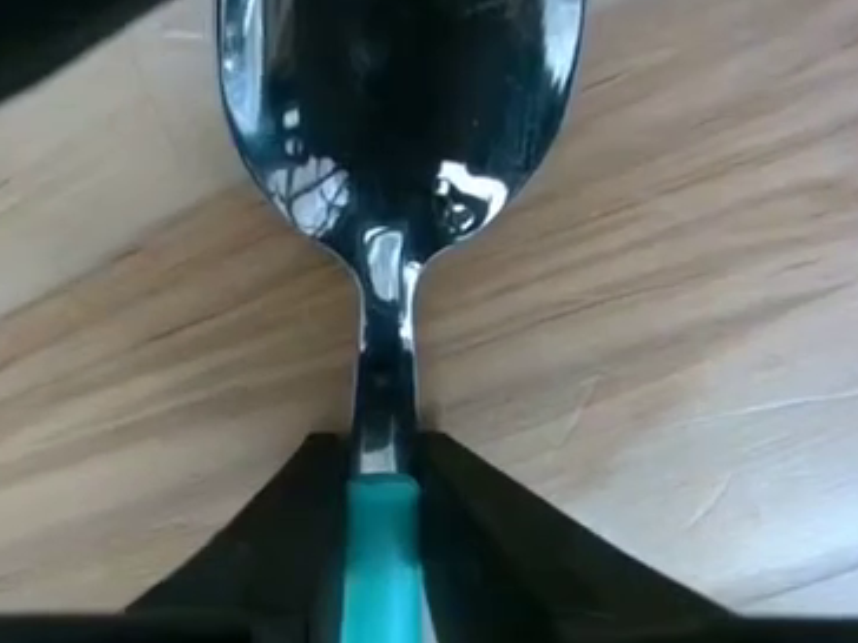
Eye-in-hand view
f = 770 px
<question>What is the distance that the fingertips are from the spoon located at column 404, row 8, in mm? Reply in plain English.</question>
<answer>That's about 61 mm.</answer>
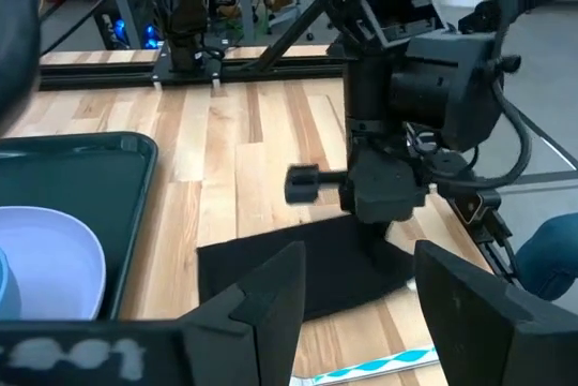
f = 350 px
<question>What is the distance that the fingertips are from the bowl located at column 49, row 246, in mm? Reply in plain English.</question>
<answer>That's about 394 mm.</answer>
